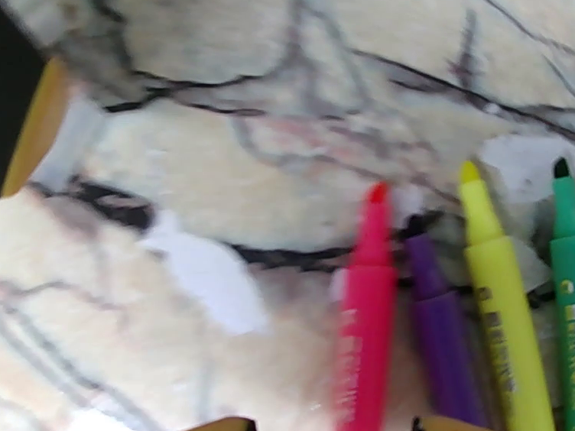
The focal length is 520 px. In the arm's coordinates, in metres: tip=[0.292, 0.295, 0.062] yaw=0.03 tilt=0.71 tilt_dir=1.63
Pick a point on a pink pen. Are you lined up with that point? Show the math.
Pink pen: at (364, 327)
Going straight down, the gripper lands at: (350, 355)
Offset right in the picture ~ 0.004 m
Offset up in the picture ~ 0.009 m
Picture right, in the arm's axes = (cos(yaw), sin(yaw)) = (cos(0.03), sin(0.03)) = (1.000, 0.030)
Picture up, in the arm's axes = (-sin(yaw), cos(yaw)) = (-0.030, 1.000)
Move = offset right * picture right + offset up * picture up = 0.004 * (1.000, 0.030) + 0.009 * (-0.030, 1.000) = (0.004, 0.009) m
New position = tip + move = (0.292, 0.295) + (0.004, 0.009) = (0.296, 0.304) m
Distance to move = sqrt(0.004**2 + 0.009**2) = 0.010 m
Lined up (within 0.02 m)? 0.010 < 0.02, so yes
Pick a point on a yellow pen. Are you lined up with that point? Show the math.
Yellow pen: at (493, 264)
Going straight down, the gripper lands at: (350, 355)
Offset right in the picture ~ 0.043 m
Offset up in the picture ~ 0.026 m
Picture right, in the arm's axes = (cos(yaw), sin(yaw)) = (cos(0.03), sin(0.03)) = (1.000, 0.030)
Picture up, in the arm's axes = (-sin(yaw), cos(yaw)) = (-0.030, 1.000)
Move = offset right * picture right + offset up * picture up = 0.043 * (1.000, 0.030) + 0.026 * (-0.030, 1.000) = (0.042, 0.027) m
New position = tip + move = (0.292, 0.295) + (0.042, 0.027) = (0.334, 0.322) m
Distance to move = sqrt(0.042**2 + 0.027**2) = 0.050 m
Lined up (within 0.02 m)? 0.050 >= 0.02, so no
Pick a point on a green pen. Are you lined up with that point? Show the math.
Green pen: at (571, 248)
Going straight down, the gripper lands at: (350, 355)
Offset right in the picture ~ 0.070 m
Offset up in the picture ~ 0.029 m
Picture right, in the arm's axes = (cos(yaw), sin(yaw)) = (cos(0.03), sin(0.03)) = (1.000, 0.030)
Picture up, in the arm's axes = (-sin(yaw), cos(yaw)) = (-0.030, 1.000)
Move = offset right * picture right + offset up * picture up = 0.070 * (1.000, 0.030) + 0.029 * (-0.030, 1.000) = (0.069, 0.031) m
New position = tip + move = (0.292, 0.295) + (0.069, 0.031) = (0.361, 0.326) m
Distance to move = sqrt(0.069**2 + 0.031**2) = 0.076 m
Lined up (within 0.02 m)? 0.076 >= 0.02, so no
